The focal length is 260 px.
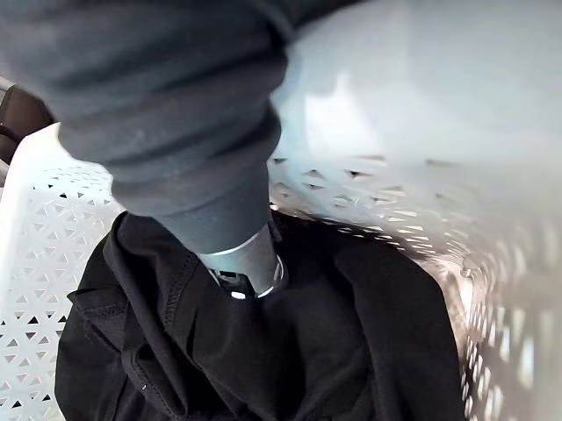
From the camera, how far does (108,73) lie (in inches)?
1.57

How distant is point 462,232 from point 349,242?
0.044 metres

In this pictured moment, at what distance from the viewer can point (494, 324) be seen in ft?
0.330

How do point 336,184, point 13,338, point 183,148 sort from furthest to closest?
1. point 13,338
2. point 336,184
3. point 183,148

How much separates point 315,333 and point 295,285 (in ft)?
0.071

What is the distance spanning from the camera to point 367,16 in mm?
36

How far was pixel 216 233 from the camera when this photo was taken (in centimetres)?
6.9

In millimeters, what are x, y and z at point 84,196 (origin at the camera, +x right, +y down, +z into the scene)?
(-125, -16, 176)

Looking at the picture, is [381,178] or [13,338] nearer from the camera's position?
[381,178]

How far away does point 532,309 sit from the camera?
8.1 centimetres

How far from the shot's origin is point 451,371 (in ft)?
0.343

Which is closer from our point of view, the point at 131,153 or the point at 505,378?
the point at 131,153

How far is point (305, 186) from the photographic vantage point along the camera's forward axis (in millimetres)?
87

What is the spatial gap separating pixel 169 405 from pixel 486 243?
0.156 m

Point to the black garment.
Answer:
(351, 333)

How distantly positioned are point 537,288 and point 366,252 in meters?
0.057

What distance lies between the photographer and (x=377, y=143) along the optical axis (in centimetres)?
5.2

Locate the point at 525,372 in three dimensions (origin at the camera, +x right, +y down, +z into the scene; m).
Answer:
(0.078, 0.047, 0.080)
